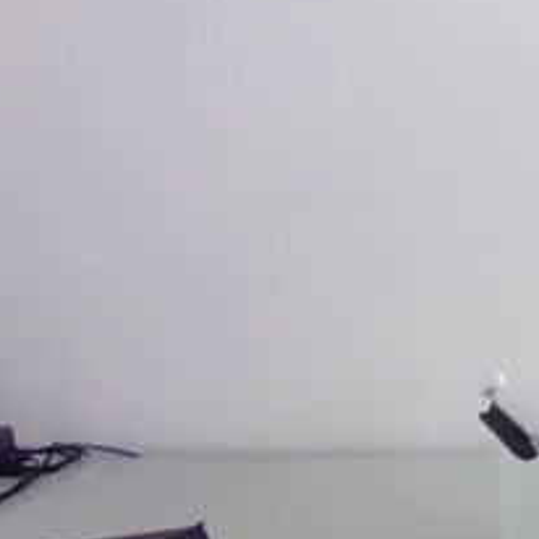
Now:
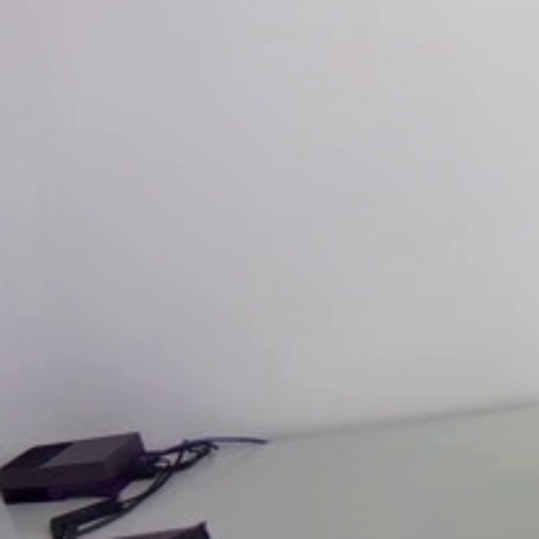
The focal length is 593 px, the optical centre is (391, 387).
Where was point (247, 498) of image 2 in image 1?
[114, 511]
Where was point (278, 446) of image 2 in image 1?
[149, 462]
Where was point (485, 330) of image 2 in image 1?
[372, 373]
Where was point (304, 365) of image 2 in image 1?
[184, 382]
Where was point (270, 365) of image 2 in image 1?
[150, 377]
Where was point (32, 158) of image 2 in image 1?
out of view
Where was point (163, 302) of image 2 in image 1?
[53, 295]
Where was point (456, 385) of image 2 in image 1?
[335, 425]
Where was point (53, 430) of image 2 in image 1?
out of view
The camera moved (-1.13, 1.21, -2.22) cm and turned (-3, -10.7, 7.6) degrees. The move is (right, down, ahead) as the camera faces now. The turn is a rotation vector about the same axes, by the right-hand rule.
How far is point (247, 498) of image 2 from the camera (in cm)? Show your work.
Same point in image 1: (114, 511)
Lens distortion: too large to triangulate
Depth by eye ≈ 69.2 cm
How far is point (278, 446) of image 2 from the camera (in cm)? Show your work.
Same point in image 1: (149, 462)
Lens distortion: too large to triangulate
Depth by eye ≈ 84.8 cm
